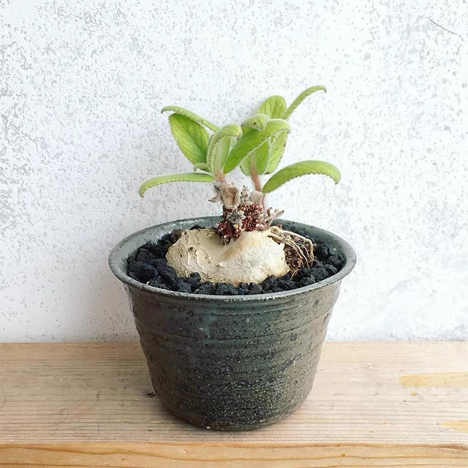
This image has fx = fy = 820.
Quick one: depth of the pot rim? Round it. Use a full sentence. The z-distance from the camera to the pot rim is 14 inches.
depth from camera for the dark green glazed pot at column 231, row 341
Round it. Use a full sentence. The dark green glazed pot at column 231, row 341 is at a depth of 14 inches.
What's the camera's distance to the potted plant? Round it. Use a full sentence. The distance between the camera and the potted plant comes out to 15 inches.
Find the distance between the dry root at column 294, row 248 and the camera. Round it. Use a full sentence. Along the camera's viewing axis, the dry root at column 294, row 248 is 16 inches out.
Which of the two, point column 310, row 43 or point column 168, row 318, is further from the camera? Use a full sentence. In terms of distance to the camera, between point column 310, row 43 and point column 168, row 318 the larger belongs to point column 310, row 43.
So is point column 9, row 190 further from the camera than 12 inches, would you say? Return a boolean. true
